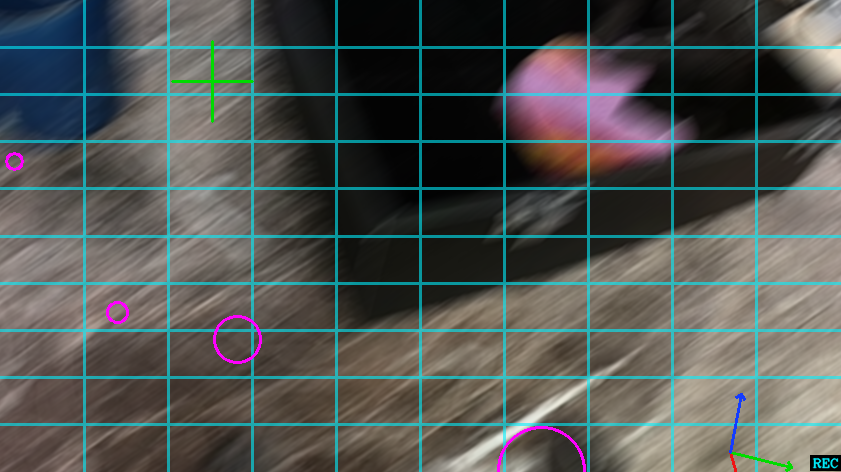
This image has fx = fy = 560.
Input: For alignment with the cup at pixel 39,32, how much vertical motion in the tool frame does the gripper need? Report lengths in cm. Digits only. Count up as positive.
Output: 5.3
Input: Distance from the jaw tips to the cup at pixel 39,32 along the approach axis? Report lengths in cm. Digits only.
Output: 14.5
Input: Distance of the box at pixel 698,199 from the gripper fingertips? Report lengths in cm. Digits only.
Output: 23.8
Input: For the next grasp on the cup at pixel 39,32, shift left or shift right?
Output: left
